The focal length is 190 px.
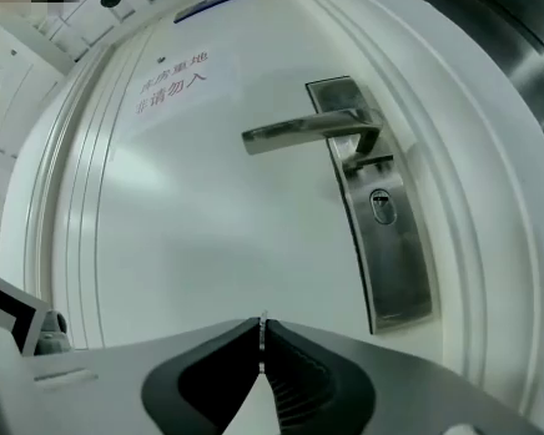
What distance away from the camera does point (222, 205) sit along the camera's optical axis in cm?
23.5

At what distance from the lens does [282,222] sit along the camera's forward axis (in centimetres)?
21.4

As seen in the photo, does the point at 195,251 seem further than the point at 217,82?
No

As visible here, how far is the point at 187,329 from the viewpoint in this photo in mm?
210

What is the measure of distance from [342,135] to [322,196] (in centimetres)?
7.2

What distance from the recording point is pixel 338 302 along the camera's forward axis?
18.2 centimetres

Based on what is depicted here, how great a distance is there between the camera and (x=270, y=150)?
16.9 centimetres

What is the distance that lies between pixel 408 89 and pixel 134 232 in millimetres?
432

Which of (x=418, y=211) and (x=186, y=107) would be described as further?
(x=186, y=107)

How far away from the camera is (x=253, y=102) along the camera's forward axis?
0.262m

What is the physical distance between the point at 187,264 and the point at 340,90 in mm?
314

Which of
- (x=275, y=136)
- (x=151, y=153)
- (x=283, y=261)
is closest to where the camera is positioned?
(x=275, y=136)

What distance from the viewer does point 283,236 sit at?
0.211m

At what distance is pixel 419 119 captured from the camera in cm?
16.6

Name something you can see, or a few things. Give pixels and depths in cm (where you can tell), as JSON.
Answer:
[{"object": "thin key", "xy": [262, 325]}, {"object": "handle", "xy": [303, 135], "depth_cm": 16.2}, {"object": "steel lock plate", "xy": [392, 248], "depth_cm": 17.6}]

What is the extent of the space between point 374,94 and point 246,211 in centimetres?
23.2

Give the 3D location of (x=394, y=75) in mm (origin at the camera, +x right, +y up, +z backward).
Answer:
(158, 186, -187)

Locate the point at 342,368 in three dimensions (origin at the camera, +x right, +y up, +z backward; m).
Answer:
(0.027, -0.056, -0.056)
